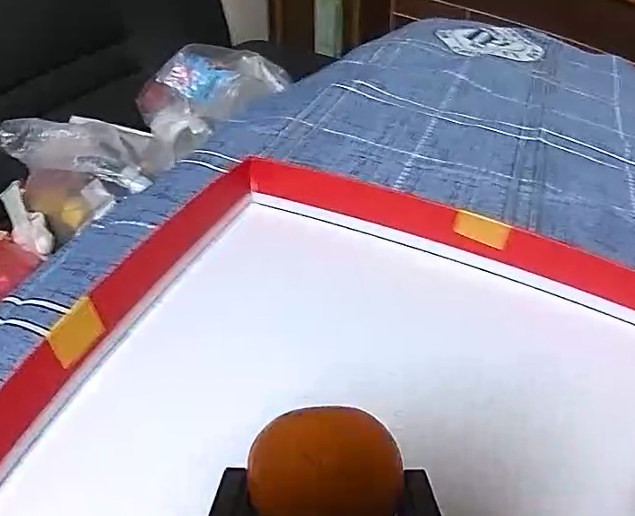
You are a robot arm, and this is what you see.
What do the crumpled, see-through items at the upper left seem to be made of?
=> They seem to be made of thin, clear plastic.
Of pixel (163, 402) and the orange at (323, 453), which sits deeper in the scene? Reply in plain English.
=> When pixel (163, 402) and the orange at (323, 453) are compared by camera distance, the farther is pixel (163, 402).
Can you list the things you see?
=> I see a round orange fruit, a white tray with a red rim and yellow patches, a blue patterned cloth and some clear bags.
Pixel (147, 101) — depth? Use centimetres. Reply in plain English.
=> From the lens, pixel (147, 101) is about 94.6 centimetres away.
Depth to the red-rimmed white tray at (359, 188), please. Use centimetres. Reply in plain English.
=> Seen from the camera, the red-rimmed white tray at (359, 188) lies at a depth of 27.5 centimetres.
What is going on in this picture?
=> A round orange fruit is between the dark jaws of my gripper, over a red-rimmed white tray resting on a blue patterned cloth, with plastic bags off to the side.
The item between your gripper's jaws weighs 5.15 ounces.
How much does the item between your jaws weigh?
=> 5.15 ounces
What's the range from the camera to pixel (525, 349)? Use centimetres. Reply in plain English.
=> Relative to the camera, pixel (525, 349) sits at a depth of 22.2 centimetres.
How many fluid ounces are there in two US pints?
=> 32 fluid ounces
